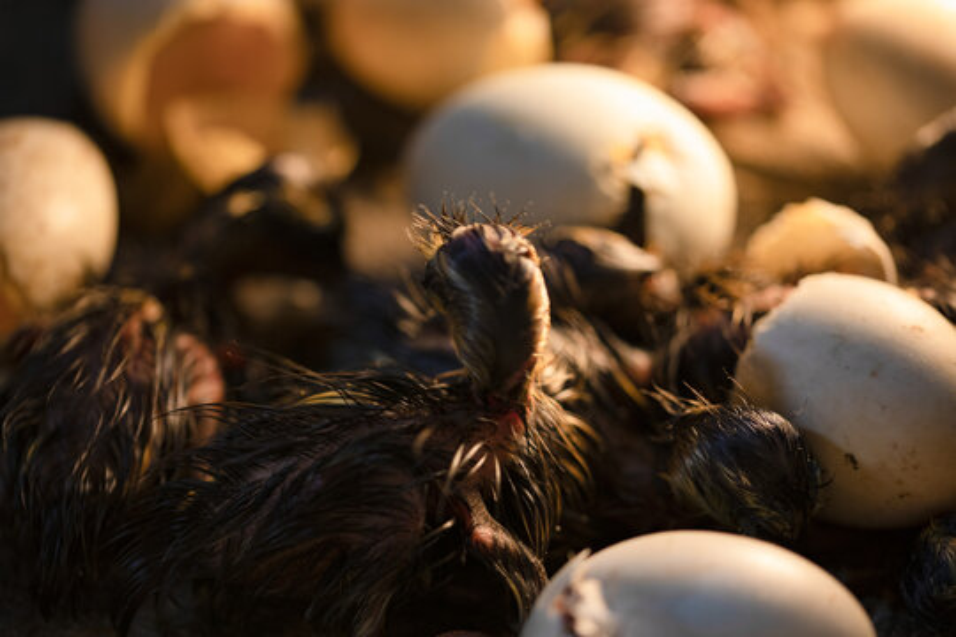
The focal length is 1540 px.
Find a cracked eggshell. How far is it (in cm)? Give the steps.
Pixel: (579, 156)
Opposite edges: (420, 128), (735, 188)
Apparent size = sqrt((735 - 420)^2 + (188 - 128)^2) = 321 px
Actual size ≈ 6.0 cm
Distance from the camera = focal length * actual size / apparent size = 1540 * 6.0 / 321 = 28.8 cm
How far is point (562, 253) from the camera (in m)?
0.269
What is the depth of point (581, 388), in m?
0.254
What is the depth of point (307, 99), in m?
0.359
